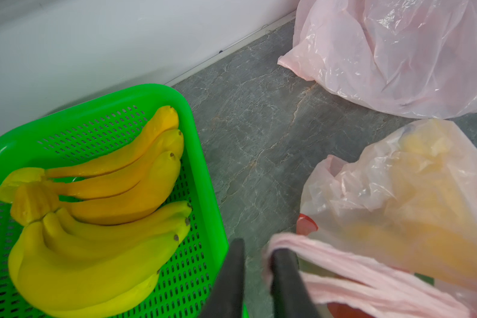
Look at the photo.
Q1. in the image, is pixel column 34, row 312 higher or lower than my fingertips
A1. Lower.

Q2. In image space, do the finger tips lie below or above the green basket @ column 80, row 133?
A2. Below.

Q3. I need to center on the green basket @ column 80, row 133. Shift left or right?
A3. Left.

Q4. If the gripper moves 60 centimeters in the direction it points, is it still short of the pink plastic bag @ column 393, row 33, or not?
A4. No.

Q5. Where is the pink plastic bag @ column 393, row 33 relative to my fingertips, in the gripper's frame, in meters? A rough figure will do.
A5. 0.24 meters right, then 0.08 meters up, then 0.32 meters forward.

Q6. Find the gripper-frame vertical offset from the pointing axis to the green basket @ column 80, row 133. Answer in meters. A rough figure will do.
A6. 0.03 meters down.

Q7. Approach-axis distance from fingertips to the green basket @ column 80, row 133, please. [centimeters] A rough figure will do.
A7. About 18 centimeters.

